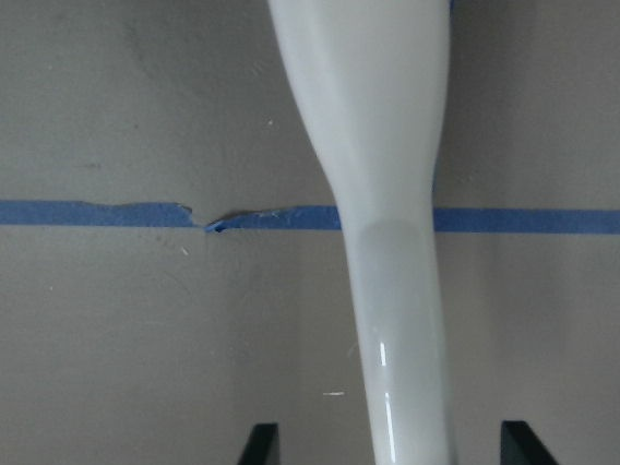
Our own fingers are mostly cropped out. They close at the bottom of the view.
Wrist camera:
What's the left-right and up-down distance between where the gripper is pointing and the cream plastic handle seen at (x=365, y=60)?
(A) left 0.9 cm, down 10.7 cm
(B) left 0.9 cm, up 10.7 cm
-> B
